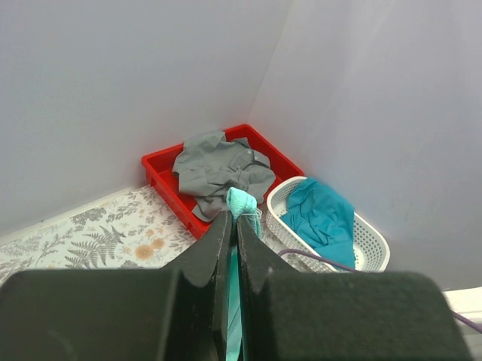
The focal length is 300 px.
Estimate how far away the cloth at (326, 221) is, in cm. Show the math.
True span ≈ 24.0 cm
Endpoints: (292, 191), (352, 244)
Apparent span = sqrt((352 - 292)^2 + (244 - 191)^2) = 80 px
Depth = focal length * true span / apparent span = 300 * 24.0 / 80 = 90.0 cm
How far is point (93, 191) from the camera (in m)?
0.770
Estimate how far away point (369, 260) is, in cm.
86.4
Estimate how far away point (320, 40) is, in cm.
79.5
